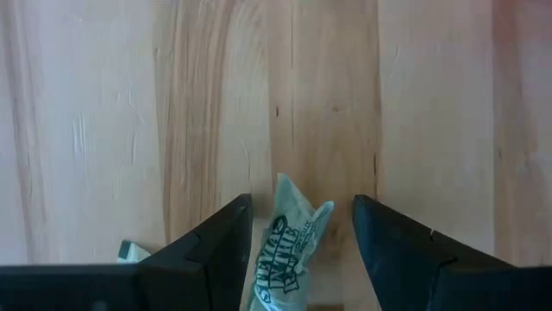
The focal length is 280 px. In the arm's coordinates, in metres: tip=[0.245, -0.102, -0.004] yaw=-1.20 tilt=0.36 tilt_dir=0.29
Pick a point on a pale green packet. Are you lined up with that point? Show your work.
Pale green packet: pixel (291, 237)
Going straight down, the gripper lands at: (304, 206)
Offset right in the image ~ -0.006 m
Offset up in the image ~ -0.010 m
Image right, in the arm's axes = (cos(yaw), sin(yaw)) = (cos(-1.20), sin(-1.20)) = (0.362, -0.932)
Image up, in the arm's axes = (-sin(yaw), cos(yaw)) = (0.932, 0.362)
Move = offset right * image right + offset up * image up = -0.006 * (0.362, -0.932) + (-0.010) * (0.932, 0.362) = (-0.011, 0.002) m
Goal = tip + move = (0.245, -0.102) + (-0.011, 0.002) = (0.234, -0.100) m
Length of the move = sqrt((-0.011)**2 + 0.002**2) = 0.011 m
Lined up (within 0.02 m)? 0.011 < 0.02, so yes
